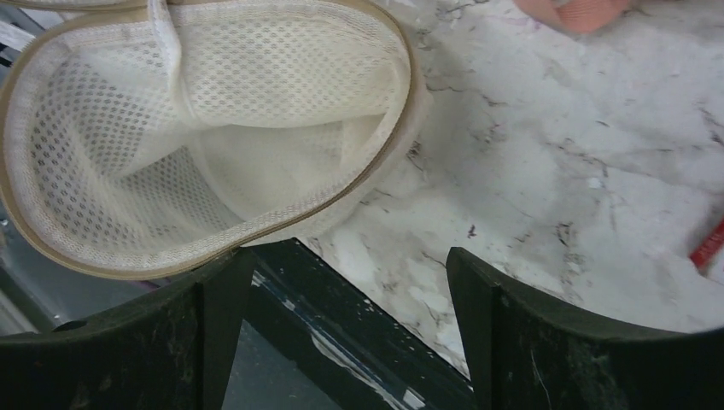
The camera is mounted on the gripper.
If the hand keeps moving straight where it points, how far until the fingertips are level with the bag located at 212,119? -> Roughly 78 millimeters.
What direction, left or right, puts the gripper in line with the bag located at 212,119? -> Left.
